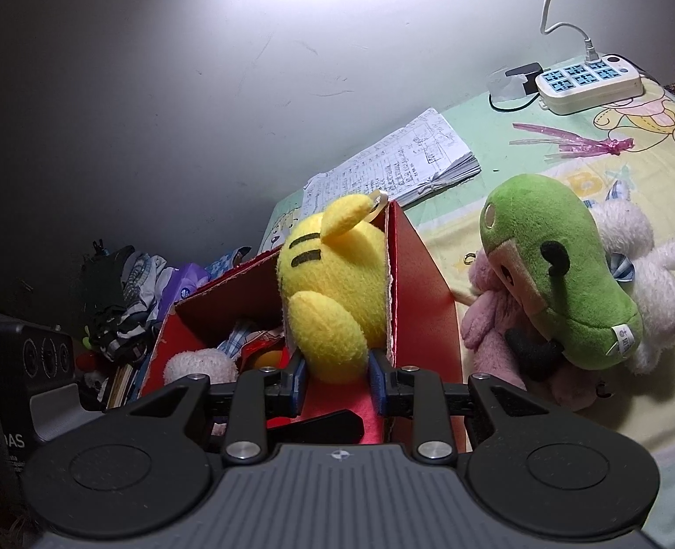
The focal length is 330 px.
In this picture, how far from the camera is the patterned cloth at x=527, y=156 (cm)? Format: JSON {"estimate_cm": 33.3}
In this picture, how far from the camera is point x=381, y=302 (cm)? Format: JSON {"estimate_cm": 16.2}
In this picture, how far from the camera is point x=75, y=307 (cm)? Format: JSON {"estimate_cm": 117.2}
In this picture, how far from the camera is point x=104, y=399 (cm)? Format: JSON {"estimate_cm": 69.4}
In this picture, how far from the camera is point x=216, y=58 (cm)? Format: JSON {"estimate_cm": 46.1}
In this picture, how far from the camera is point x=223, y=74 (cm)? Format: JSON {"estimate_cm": 48.6}
